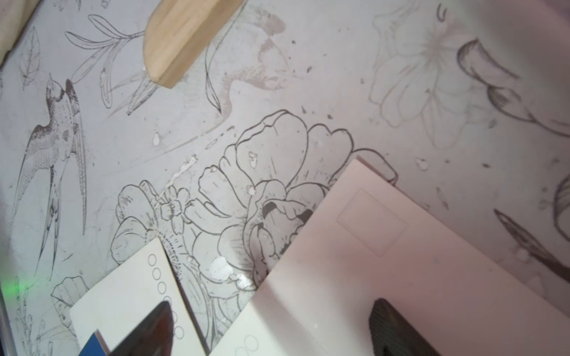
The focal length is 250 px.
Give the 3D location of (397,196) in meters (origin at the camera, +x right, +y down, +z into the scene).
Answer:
(0.043, 0.007, 0.099)

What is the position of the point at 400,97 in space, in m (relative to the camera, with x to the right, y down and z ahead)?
(0.044, -0.029, 0.099)

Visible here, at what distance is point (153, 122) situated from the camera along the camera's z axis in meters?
0.146

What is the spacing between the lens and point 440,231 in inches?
3.70

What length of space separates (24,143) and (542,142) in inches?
12.90

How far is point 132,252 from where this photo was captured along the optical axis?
0.150 metres

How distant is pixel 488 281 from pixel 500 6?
0.087m

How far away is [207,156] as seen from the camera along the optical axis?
0.430ft

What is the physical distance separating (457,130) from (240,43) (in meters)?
0.103

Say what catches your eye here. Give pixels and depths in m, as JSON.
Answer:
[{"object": "cards", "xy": [402, 264], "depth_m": 0.098}]

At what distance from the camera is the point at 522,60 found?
0.086m

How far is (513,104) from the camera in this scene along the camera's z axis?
8.7 cm

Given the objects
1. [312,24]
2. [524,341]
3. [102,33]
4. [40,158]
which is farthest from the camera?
[40,158]

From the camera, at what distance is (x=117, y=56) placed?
0.159 meters

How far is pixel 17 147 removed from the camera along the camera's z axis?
20.4cm

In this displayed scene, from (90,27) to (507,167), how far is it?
249 mm

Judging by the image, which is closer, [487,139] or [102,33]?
[487,139]

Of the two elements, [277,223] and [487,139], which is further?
[277,223]
